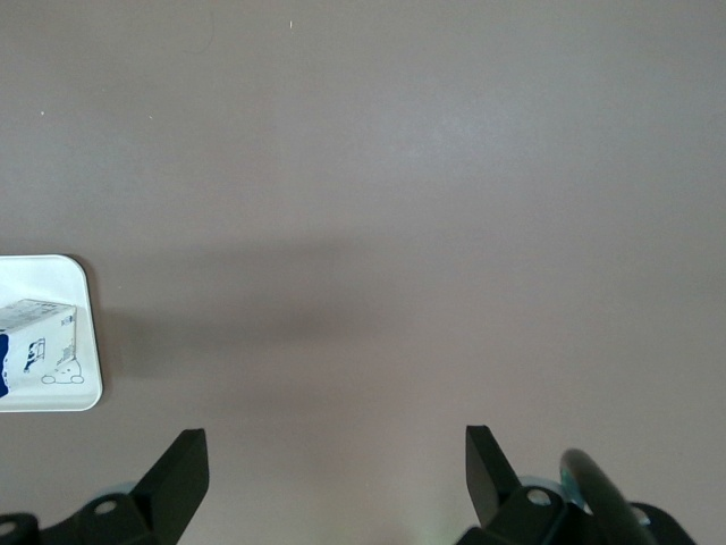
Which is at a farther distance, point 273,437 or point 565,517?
point 273,437

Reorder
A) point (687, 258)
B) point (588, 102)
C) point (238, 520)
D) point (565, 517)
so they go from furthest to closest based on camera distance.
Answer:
1. point (238, 520)
2. point (687, 258)
3. point (588, 102)
4. point (565, 517)

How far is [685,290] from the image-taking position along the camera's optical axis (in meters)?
0.57

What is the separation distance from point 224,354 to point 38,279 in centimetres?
26.3

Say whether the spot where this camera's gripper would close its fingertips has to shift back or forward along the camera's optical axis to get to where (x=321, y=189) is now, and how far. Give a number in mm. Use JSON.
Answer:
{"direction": "forward", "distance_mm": 386}

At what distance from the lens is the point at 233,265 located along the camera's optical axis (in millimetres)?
572

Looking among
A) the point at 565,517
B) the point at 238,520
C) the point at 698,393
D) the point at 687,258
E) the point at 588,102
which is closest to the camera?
the point at 565,517

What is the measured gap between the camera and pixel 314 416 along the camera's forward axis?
0.61m

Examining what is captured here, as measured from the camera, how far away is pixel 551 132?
53.0cm

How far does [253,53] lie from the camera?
1.705 ft

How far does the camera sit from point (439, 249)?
562 mm

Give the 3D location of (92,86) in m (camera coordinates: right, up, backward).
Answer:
(-0.334, 0.229, -0.531)

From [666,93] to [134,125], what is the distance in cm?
64.6

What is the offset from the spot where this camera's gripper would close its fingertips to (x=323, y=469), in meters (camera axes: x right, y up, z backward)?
(-0.049, -0.221, -0.466)

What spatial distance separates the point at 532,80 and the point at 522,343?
33.0cm

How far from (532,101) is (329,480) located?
1.891ft

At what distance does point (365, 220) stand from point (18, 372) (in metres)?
0.44

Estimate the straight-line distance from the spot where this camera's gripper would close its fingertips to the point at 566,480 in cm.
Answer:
7.9

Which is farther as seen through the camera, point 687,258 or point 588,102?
point 687,258

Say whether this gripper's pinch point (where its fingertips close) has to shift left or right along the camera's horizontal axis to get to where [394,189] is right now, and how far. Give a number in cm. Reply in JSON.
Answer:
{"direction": "right", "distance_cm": 4.6}

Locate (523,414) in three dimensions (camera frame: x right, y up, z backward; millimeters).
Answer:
(219, -195, -607)

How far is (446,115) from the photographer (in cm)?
52.9

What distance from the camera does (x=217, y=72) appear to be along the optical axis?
1.721 feet

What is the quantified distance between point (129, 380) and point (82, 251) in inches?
7.38

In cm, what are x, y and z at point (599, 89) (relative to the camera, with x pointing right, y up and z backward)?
(27.9, 22.1, -51.9)

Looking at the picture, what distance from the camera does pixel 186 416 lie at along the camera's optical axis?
61.7 cm

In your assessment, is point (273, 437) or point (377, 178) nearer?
point (377, 178)
